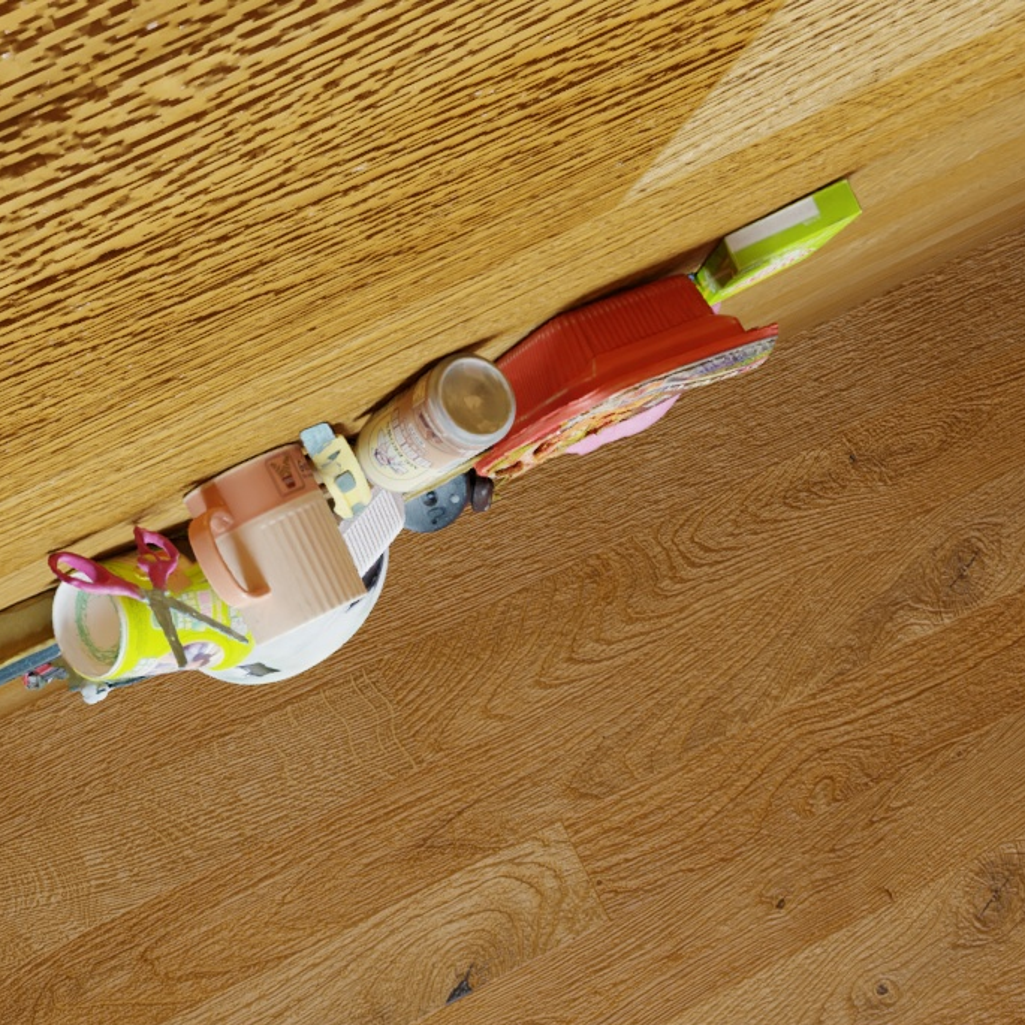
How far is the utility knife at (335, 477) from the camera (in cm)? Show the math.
Edges: (315, 425), (359, 512)
True size across the view ≈ 6.5 cm
Size in pixels = √((359 - 315)² + (512 - 425)²) = 97 px
Focal length ≈ 1370 px
Depth = focal length × true size / size in pixels = 1370 × 6.5 / 97 = 91.8 cm
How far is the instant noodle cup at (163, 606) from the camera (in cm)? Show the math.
Edges: (54, 636), (251, 637)
True size across the view ≈ 14.2 cm
Size in pixels = √((251 - 54)² + (637 - 636)²) = 197 px
Depth = focal length × true size / size in pixels = 1370 × 14.2 / 197 = 98.8 cm
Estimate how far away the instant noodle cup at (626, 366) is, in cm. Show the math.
Edges: (474, 467), (777, 329)
True size across the view ≈ 22.4 cm
Size in pixels = √((777 - 474)² + (467 - 329)²) = 333 px
Depth = focal length × true size / size in pixels = 1370 × 22.4 / 333 = 92.2 cm
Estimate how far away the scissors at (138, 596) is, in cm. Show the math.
Edges: (56, 637), (251, 637)
True size across the view ≈ 11.9 cm
Size in pixels = 251 - 56 = 195 px
Depth = focal length × true size / size in pixels = 1370 × 11.9 / 195 = 83.6 cm
